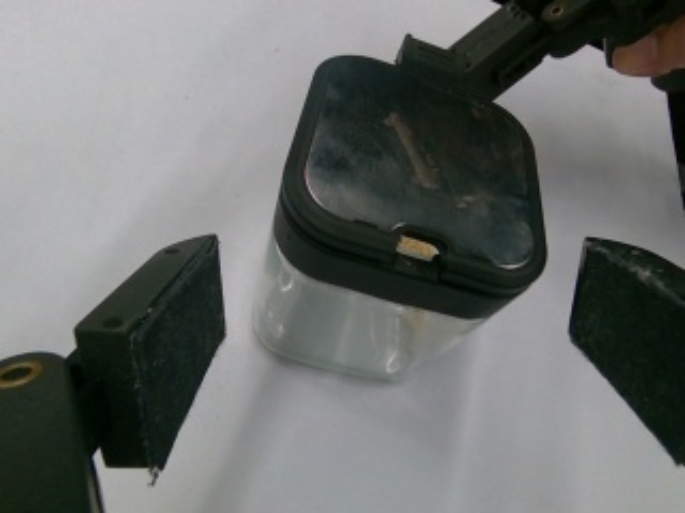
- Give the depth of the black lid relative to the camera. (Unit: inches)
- The black lid sits about 4.5in away.
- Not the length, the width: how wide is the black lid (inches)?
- About 2.8in, judging by the image.
